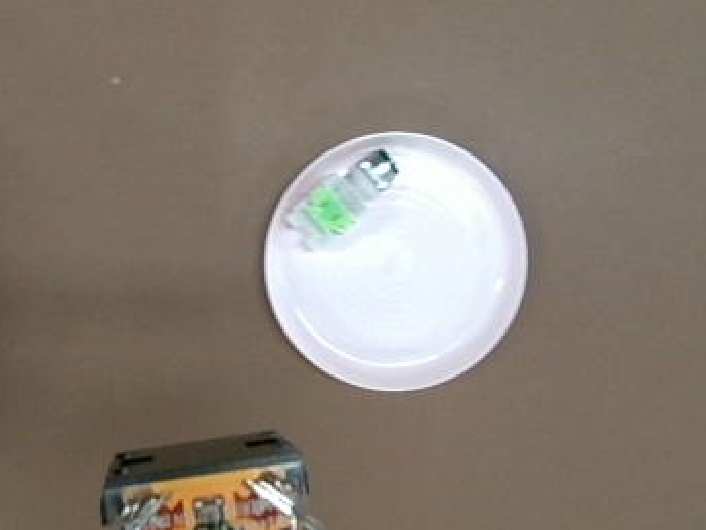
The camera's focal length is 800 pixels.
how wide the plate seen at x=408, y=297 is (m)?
0.188
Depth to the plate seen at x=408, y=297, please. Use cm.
57.9
